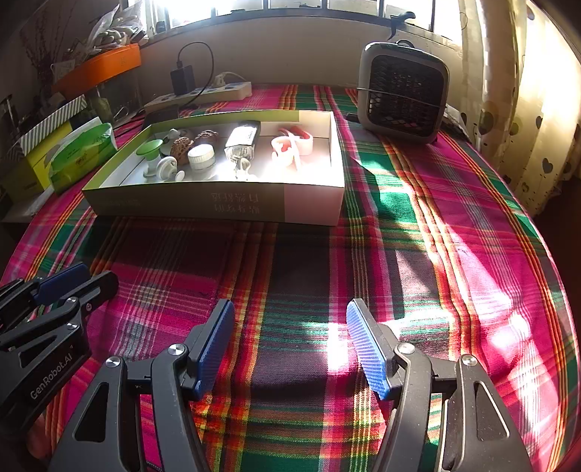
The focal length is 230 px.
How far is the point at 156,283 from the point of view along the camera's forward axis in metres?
0.13

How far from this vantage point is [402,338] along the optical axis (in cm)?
10.8

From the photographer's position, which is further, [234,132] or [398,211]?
[234,132]

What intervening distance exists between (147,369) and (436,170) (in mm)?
306

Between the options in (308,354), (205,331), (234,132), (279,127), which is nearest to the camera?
(205,331)

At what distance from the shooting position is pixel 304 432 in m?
0.08

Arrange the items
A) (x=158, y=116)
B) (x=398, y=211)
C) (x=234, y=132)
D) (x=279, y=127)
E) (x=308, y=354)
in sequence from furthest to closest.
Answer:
(x=158, y=116)
(x=279, y=127)
(x=234, y=132)
(x=398, y=211)
(x=308, y=354)

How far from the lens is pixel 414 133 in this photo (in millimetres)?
247

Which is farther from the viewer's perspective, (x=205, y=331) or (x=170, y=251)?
(x=170, y=251)

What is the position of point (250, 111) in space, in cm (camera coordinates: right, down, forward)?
(-4.5, -14.3, 23.5)

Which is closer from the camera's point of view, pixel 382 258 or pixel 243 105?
pixel 382 258

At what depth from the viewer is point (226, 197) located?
149 millimetres

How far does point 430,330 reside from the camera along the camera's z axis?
0.11 m

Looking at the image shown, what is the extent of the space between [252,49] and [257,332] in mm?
613

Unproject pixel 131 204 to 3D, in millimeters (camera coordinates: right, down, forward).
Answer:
(-134, -28, 160)

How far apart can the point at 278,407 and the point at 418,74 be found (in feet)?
1.10

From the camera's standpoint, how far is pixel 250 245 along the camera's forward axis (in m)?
0.15

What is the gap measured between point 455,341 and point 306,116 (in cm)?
25.1

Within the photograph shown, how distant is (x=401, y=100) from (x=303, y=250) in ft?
0.76

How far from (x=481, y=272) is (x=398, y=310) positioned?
0.09 meters

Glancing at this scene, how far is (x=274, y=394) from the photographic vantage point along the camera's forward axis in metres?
0.09

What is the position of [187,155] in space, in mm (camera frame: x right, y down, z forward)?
(-108, -85, 213)

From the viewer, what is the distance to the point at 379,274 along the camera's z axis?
13.6 centimetres
